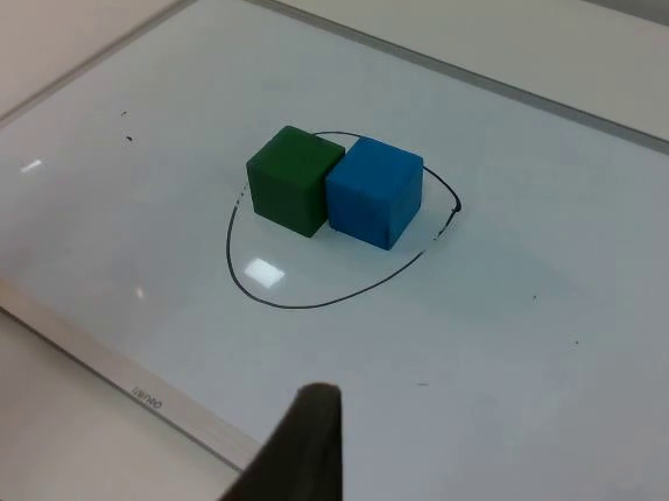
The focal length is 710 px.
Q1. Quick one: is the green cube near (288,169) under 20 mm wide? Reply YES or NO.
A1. NO

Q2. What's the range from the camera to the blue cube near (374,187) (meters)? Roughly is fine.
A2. About 0.46 m.

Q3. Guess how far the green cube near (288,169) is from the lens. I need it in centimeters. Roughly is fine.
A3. Around 48 cm.

